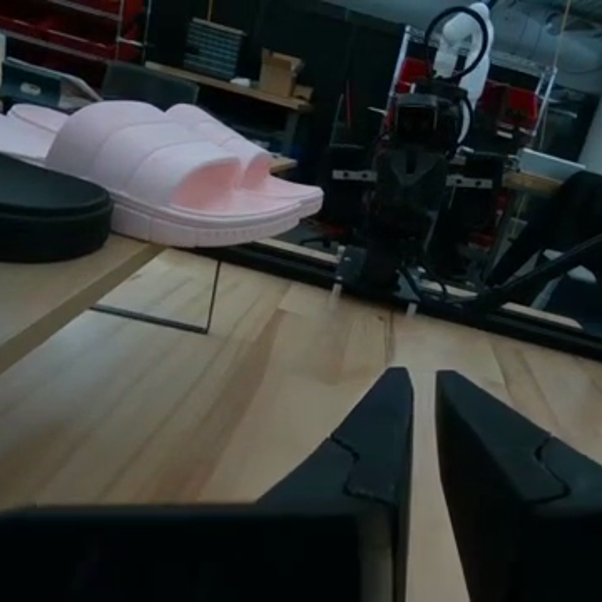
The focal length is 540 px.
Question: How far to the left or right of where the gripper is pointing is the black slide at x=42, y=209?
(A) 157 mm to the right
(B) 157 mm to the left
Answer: B

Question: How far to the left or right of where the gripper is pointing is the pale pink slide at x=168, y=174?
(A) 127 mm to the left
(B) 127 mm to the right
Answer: A

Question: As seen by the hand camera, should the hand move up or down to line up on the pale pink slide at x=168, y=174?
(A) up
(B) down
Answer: A

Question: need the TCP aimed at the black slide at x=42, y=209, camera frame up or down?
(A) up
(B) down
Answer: A

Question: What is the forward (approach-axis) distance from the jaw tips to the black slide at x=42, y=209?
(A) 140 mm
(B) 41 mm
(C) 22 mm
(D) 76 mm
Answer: A

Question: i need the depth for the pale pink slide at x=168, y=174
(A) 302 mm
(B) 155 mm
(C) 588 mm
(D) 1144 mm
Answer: A

